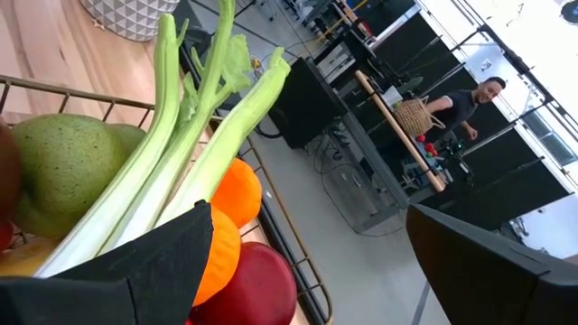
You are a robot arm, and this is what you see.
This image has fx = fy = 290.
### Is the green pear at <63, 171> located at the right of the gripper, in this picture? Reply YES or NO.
NO

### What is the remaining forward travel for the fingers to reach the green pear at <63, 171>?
Counting only the direction the gripper points, the green pear at <63, 171> is ahead of the jaw tips by 0.047 meters.

